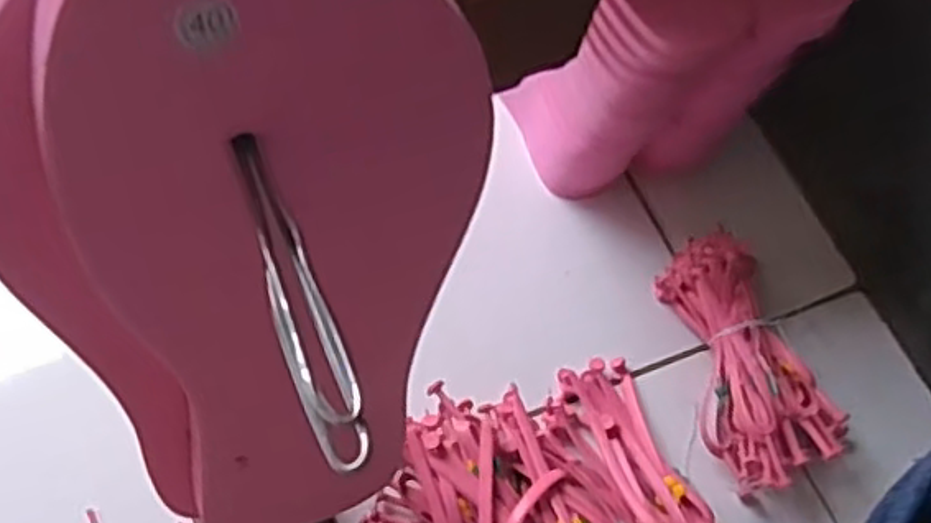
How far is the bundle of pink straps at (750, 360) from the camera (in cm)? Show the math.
Edges: (674, 254), (801, 470)
True size ~ 20.4 cm
Size in the image = sqrt((801 - 674)**2 + (470 - 254)**2) = 251 px
Focal length ~ 950 px
Depth = focal length * true size / size in the image = 950 * 20.4 / 251 = 77.2 cm
